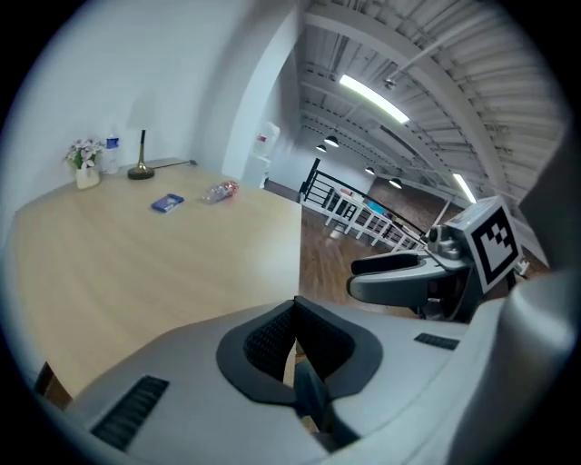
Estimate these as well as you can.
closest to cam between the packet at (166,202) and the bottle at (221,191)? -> The packet, it seems.
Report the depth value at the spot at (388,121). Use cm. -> Roughly 219.6 cm.
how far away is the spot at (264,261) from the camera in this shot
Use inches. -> The spot at (264,261) sits about 13.5 in away.
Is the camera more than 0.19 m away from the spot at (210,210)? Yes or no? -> Yes.
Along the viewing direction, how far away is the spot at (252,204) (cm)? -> It's 59.1 cm away.
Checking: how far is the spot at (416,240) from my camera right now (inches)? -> Somewhere near 98.7 in.
